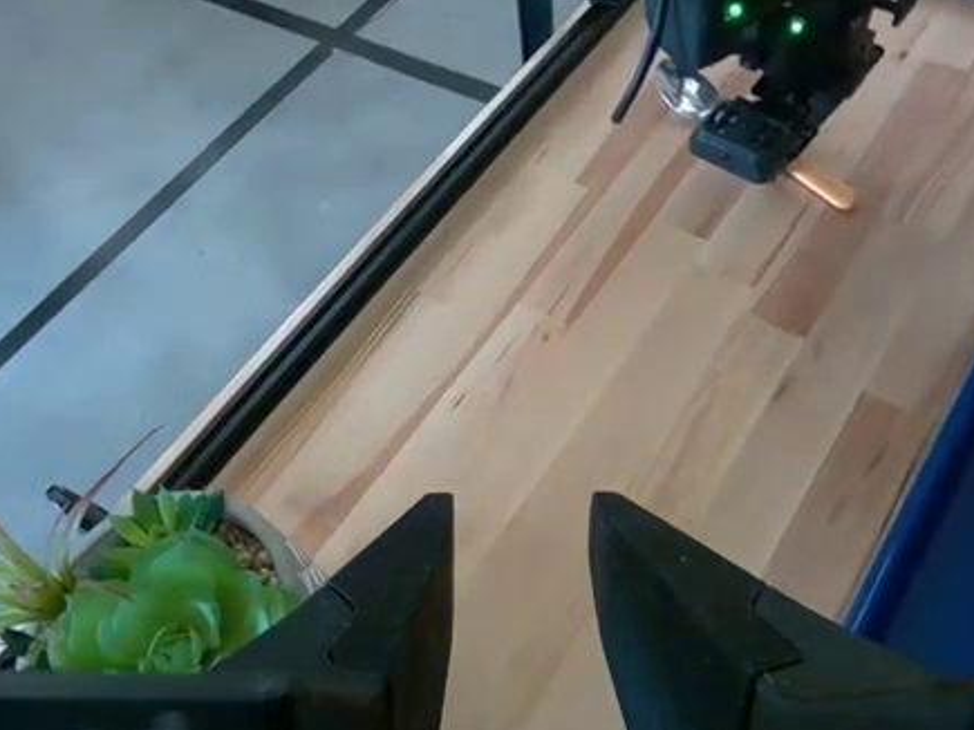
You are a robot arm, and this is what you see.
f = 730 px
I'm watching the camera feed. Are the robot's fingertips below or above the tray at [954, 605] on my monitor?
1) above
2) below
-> 1
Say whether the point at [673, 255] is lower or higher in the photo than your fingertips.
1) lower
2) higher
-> 2
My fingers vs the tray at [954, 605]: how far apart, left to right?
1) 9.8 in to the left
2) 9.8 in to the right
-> 2
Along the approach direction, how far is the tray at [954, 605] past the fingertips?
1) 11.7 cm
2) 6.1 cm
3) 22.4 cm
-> 3
